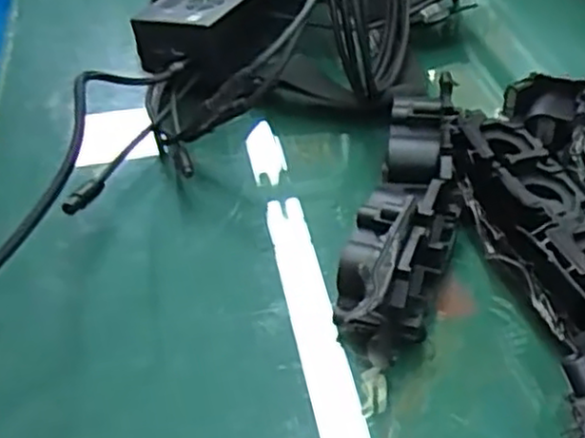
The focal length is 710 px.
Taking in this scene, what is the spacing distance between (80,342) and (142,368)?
0.130ft

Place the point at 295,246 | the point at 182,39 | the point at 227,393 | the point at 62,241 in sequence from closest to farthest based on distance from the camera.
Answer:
the point at 227,393, the point at 62,241, the point at 182,39, the point at 295,246

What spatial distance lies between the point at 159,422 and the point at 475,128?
0.245 metres

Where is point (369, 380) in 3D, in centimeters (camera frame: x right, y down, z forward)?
(4.7, 9.9, 42.9)

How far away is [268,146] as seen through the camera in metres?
1.504

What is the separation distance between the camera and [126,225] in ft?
1.529

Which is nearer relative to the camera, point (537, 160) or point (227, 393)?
point (227, 393)

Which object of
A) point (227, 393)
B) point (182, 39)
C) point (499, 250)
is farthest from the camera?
point (182, 39)

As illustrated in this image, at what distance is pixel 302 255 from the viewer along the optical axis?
1666 millimetres

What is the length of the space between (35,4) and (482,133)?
1.481 feet

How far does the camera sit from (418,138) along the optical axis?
1.475 feet

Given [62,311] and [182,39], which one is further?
[182,39]

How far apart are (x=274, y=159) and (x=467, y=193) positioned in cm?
114.9

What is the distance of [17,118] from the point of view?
0.569 meters

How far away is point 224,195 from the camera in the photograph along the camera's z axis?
1.638 feet

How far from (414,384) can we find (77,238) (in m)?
0.222

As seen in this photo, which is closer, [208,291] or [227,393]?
[227,393]

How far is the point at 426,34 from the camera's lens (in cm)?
63.2

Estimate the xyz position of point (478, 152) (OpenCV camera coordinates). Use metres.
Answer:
(0.111, -0.040, 0.409)

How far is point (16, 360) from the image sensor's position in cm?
39.8

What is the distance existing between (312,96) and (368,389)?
0.759 ft

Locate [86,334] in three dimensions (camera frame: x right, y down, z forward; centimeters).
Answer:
(-11.1, 6.3, 40.7)

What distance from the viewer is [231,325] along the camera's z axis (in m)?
0.403
